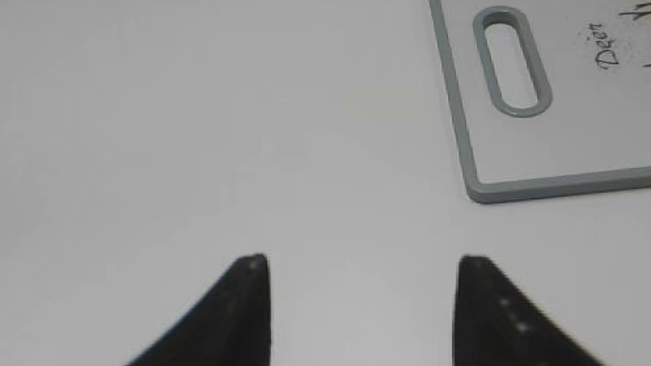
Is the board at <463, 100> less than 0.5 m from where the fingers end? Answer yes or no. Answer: Yes
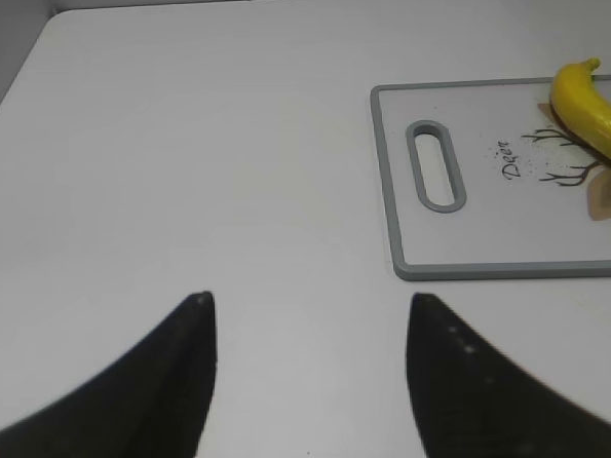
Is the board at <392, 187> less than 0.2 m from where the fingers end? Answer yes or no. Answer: No
